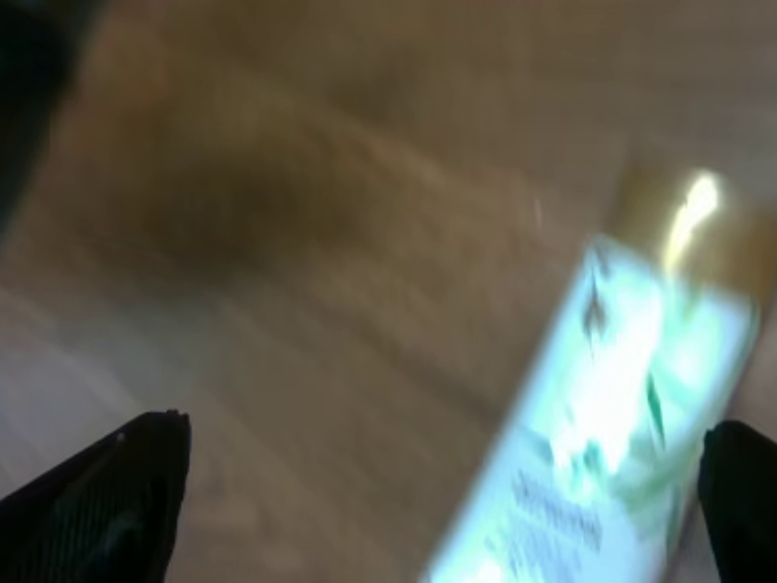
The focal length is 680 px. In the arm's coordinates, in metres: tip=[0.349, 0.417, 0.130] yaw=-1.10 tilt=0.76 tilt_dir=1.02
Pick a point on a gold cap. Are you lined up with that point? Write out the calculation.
Gold cap: at (711, 240)
Spot straight below the gripper: (605, 403)
Gap right in the picture: about 0.026 m
Gap up in the picture: about 0.047 m
Picture right, in the arm's axes = (cos(yaw), sin(yaw)) = (cos(-1.10), sin(-1.10)) = (0.454, -0.891)
Picture up, in the arm's axes = (-sin(yaw), cos(yaw)) = (0.891, 0.454)
Move = gap right * picture right + gap up * picture up = 0.026 * (0.454, -0.891) + 0.047 * (0.891, 0.454) = (0.054, -0.002) m
New position = tip + move = (0.349, 0.417) + (0.054, -0.002) = (0.403, 0.415) m
Distance to move = sqrt(0.054^2 + (-0.002)^2) = 0.054 m
Lined up (within 0.02 m)? 0.054 >= 0.02, so no
